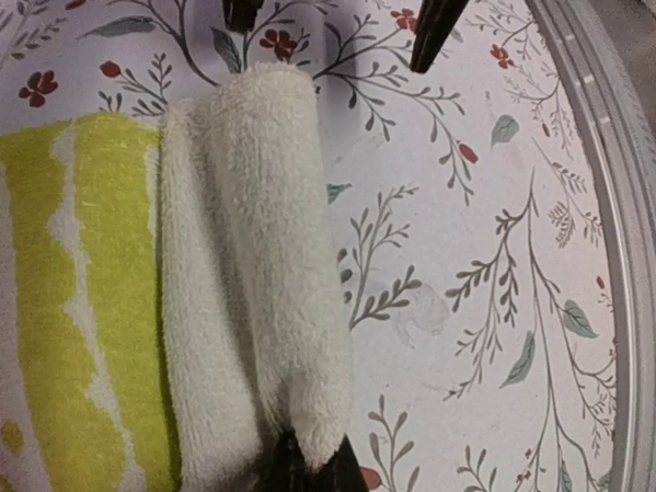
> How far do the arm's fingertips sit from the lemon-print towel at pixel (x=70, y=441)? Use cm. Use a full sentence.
The lemon-print towel is located 6.4 cm from the end effector's fingertips.
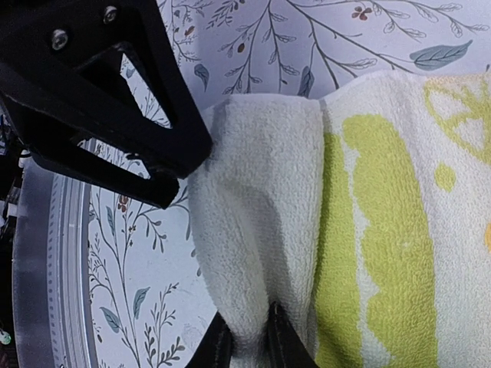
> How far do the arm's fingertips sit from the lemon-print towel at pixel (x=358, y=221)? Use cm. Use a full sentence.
The lemon-print towel is located 5.5 cm from the end effector's fingertips.
